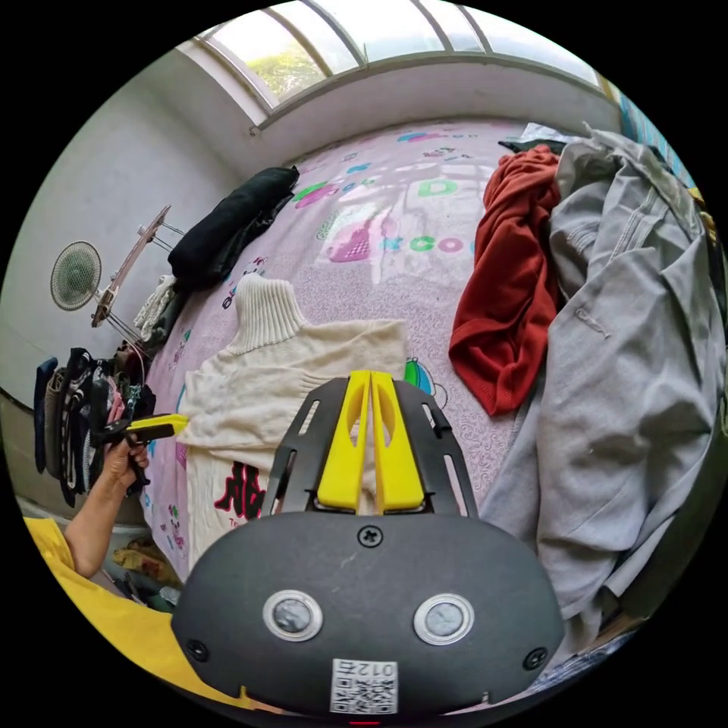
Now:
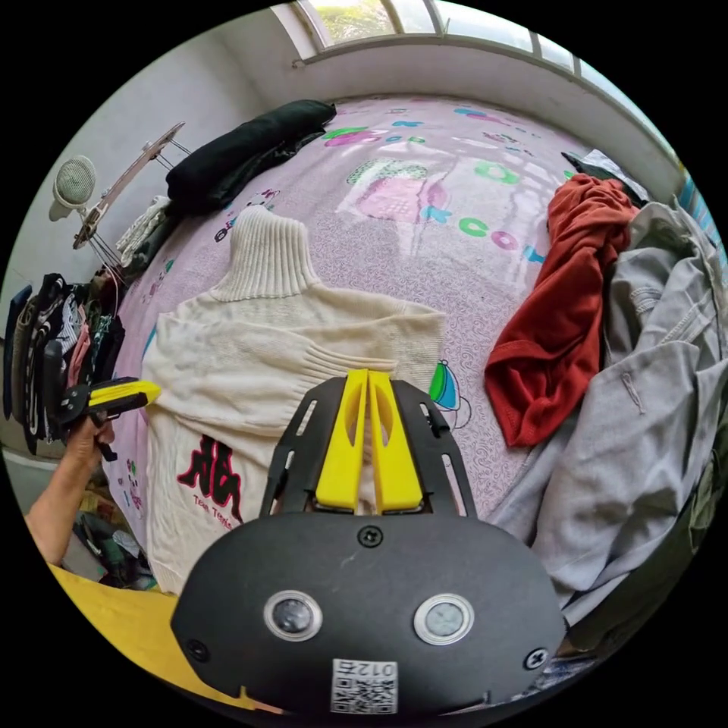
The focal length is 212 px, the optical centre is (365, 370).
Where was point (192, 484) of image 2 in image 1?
[228, 508]
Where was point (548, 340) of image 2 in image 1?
[499, 311]
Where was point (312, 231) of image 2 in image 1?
[297, 285]
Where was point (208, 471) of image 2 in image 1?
[240, 493]
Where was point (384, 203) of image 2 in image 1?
[348, 248]
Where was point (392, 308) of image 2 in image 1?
[362, 327]
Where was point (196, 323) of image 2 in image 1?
[219, 375]
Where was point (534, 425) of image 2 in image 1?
[508, 389]
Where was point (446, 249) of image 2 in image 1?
[402, 270]
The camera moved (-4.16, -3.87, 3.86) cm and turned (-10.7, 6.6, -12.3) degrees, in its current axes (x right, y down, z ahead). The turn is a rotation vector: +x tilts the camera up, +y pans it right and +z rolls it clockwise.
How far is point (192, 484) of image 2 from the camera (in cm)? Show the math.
In image 1: (228, 508)
Lens distortion: too large to triangulate
Depth by eye ≈ 20.5 cm
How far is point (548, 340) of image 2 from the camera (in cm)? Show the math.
In image 1: (499, 311)
Lens distortion: too large to triangulate
Depth by eye ≈ 15.5 cm
